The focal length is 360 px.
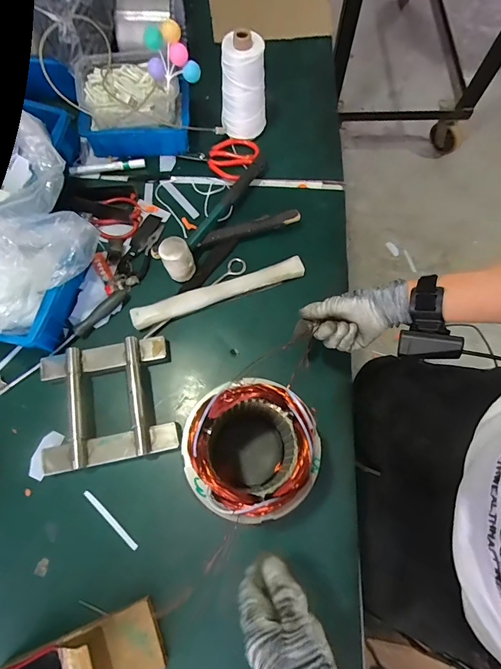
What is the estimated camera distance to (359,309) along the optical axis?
0.465 meters

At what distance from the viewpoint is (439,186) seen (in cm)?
153.5

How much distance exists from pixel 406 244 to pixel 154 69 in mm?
1135

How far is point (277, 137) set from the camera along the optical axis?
0.710 metres

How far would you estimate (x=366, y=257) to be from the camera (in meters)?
1.432

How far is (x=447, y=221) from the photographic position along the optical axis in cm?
148.7

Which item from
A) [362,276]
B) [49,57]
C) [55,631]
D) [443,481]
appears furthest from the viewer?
[362,276]

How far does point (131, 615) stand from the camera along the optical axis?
0.472 m

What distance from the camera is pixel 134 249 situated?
0.653m

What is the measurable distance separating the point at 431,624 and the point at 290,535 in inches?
7.44

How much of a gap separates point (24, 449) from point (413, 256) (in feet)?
4.550

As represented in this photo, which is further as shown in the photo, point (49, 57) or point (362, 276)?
point (362, 276)

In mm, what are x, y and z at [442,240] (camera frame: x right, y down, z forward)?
(767, -375, 1458)

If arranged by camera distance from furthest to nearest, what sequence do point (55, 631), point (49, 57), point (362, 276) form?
point (362, 276), point (49, 57), point (55, 631)

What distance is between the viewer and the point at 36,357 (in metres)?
0.594

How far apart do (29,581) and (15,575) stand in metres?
0.024

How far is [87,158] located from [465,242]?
138.3 cm

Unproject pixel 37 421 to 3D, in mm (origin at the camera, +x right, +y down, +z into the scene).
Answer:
(-330, 134, 564)

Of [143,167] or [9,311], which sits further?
[143,167]

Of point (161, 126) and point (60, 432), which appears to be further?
point (161, 126)

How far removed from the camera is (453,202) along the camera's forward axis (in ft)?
4.960

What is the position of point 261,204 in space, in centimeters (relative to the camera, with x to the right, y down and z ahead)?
(2.0, -24.0, 67.5)

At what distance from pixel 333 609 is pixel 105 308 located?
0.550 meters
